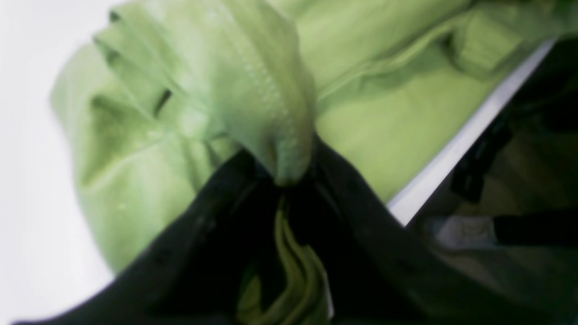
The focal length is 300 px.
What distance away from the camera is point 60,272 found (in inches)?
5.50

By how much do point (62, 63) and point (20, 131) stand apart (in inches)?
1.56

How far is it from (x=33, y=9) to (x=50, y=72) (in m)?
0.041

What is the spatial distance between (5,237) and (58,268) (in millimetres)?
29

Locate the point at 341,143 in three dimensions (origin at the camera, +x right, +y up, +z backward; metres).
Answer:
(0.030, 0.011, -0.168)

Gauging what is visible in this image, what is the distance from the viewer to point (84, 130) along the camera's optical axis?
134mm

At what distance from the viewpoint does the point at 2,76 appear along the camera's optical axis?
148 mm

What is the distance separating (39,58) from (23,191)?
68 millimetres

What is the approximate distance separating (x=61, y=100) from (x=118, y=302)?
0.434 ft

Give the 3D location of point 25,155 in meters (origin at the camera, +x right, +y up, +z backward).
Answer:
(-0.128, 0.004, -0.141)

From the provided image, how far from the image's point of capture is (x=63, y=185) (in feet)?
0.457

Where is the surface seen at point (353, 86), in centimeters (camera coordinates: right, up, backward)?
(3.7, 4.5, -17.2)

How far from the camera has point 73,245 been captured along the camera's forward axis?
0.138m

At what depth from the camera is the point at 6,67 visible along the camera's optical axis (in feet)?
0.488

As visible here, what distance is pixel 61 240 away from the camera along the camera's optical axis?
0.140m

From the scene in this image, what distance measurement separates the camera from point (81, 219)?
13.8cm

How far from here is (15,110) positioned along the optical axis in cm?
14.4
